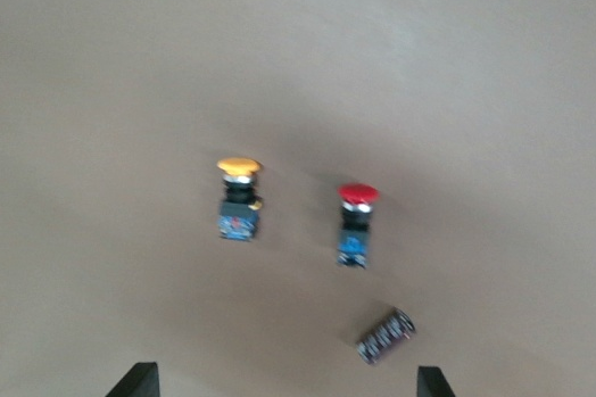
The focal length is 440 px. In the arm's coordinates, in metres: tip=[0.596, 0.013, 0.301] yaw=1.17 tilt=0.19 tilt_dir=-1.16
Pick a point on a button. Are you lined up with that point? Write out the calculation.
Button: pixel (356, 221)
Going straight down, the gripper lands at: (343, 208)
Offset right in the picture ≈ 0.013 m
Offset up in the picture ≈ -0.012 m
Picture right, in the arm's axes = (cos(yaw), sin(yaw)) = (cos(1.17), sin(1.17)) = (0.390, 0.921)
Picture up, in the arm's axes = (-sin(yaw), cos(yaw)) = (-0.921, 0.390)
Move = offset right × picture right + offset up × picture up = 0.013 × (0.390, 0.921) + (-0.012) × (-0.921, 0.390) = (0.016, 0.007) m
Target = tip + move = (0.596, 0.013) + (0.016, 0.007) = (0.612, 0.020) m
Distance to move = √(0.016² + 0.007²) = 0.017 m
Lined up (within 0.02 m)? 0.017 < 0.02, so yes
